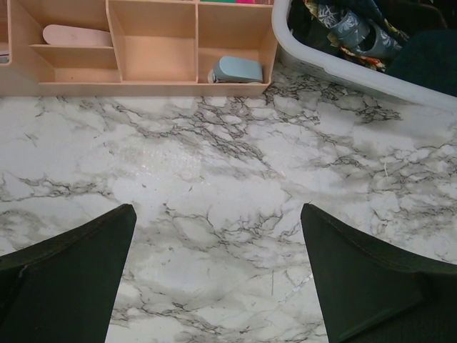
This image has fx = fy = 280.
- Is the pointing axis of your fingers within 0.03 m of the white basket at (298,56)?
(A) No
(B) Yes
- (A) No
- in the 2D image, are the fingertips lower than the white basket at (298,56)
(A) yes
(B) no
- (A) yes
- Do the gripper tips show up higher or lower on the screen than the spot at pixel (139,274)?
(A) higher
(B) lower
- (A) higher
